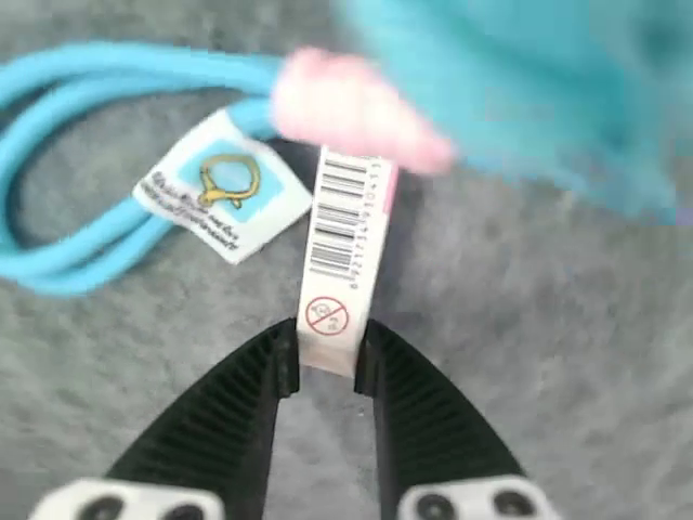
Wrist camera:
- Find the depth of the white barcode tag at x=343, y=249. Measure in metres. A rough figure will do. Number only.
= 0.11
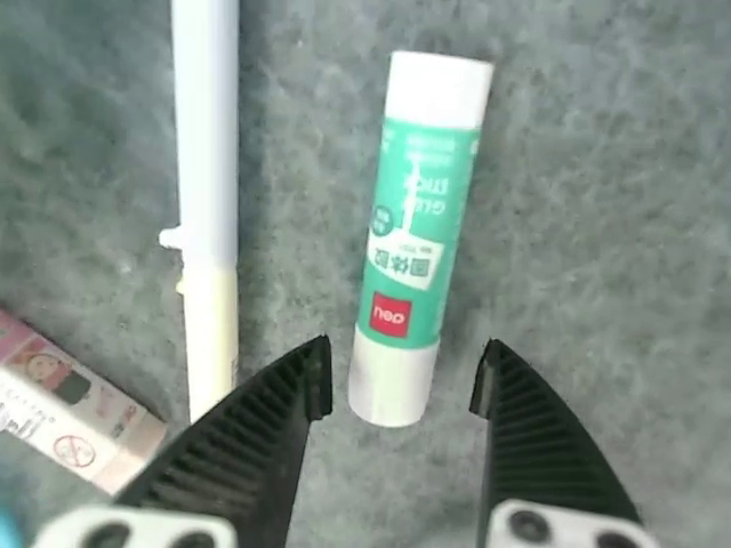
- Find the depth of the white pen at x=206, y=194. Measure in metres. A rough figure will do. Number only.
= 0.11
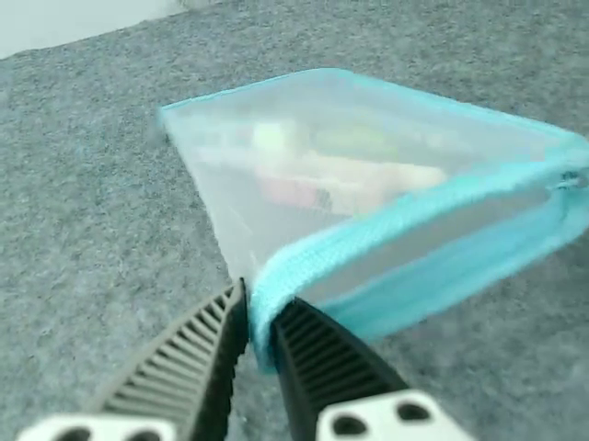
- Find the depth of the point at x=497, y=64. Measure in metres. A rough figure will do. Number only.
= 0.26
